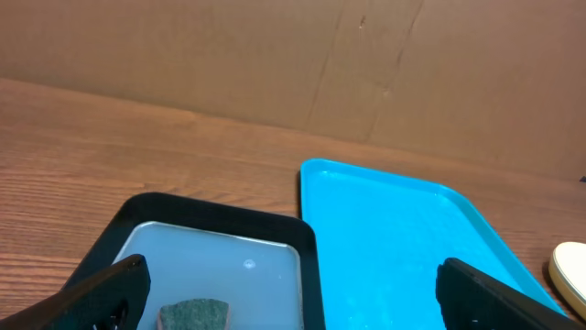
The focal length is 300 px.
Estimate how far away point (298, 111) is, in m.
0.618
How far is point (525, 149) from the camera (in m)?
0.740
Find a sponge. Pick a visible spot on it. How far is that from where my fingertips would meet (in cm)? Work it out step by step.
Where the fingertips would meet: pixel (291, 271), depth ≈ 9.5 cm
Sponge: pixel (196, 314), depth ≈ 21.9 cm
Forward = object depth - fingertip depth = 21.9 - 9.5 = 12.4 cm
Right of the fingertips ≈ -7.1 cm
Down from the fingertips ≈ 7.7 cm
Total distance = √(forward² + right² + down²) = √(12.4² + (-7.1)² + 7.7²) = 16.2 cm
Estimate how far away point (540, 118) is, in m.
0.700
